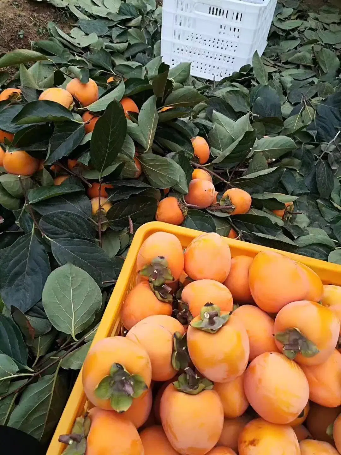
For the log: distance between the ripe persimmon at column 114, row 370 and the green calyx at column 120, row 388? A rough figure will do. 17 mm
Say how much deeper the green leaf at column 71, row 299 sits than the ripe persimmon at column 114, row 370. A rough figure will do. 255 mm
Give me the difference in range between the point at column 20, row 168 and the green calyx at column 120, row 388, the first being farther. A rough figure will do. 408 mm
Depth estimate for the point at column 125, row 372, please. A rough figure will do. 460 mm
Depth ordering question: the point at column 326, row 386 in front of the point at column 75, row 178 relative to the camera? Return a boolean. true
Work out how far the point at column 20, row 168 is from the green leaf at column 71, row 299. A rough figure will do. 291 mm
